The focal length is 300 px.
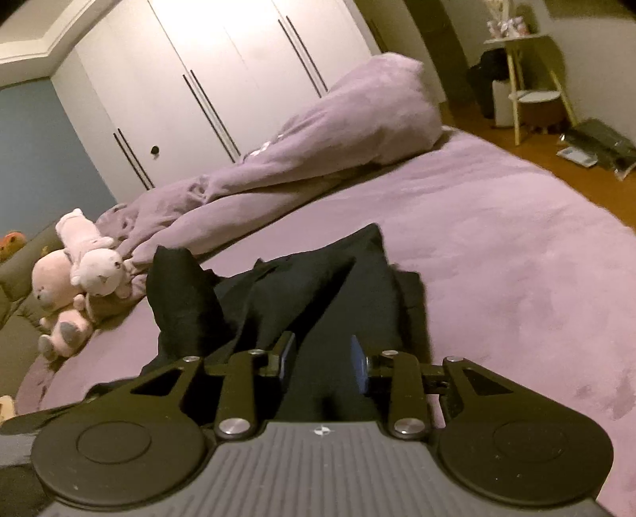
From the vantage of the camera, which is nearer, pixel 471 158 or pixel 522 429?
pixel 522 429

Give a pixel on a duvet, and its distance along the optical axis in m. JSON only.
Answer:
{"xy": [338, 131], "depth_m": 0.596}

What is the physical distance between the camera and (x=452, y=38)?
6.438ft

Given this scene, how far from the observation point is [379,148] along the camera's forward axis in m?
0.61

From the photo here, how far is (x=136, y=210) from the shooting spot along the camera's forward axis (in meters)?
1.13

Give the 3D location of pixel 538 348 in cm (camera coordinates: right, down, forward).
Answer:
(16.8, 6.1, 17.9)

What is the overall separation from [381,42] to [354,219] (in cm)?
320.1

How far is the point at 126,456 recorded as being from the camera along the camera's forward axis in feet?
0.13

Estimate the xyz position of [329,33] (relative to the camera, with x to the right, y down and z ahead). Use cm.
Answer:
(4.0, -161.7, 153.7)

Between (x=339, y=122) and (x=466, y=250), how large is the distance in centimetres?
43.2

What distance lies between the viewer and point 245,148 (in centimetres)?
199.9

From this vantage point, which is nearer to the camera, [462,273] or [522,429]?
[522,429]

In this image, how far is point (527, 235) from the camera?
0.27 meters

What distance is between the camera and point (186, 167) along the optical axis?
2041mm

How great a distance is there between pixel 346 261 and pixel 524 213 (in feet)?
0.78

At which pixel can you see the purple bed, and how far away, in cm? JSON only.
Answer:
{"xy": [496, 247], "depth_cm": 28.7}

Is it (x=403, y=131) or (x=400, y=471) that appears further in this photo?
(x=403, y=131)

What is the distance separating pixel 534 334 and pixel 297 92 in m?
2.08

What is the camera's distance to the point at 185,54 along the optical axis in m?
1.54
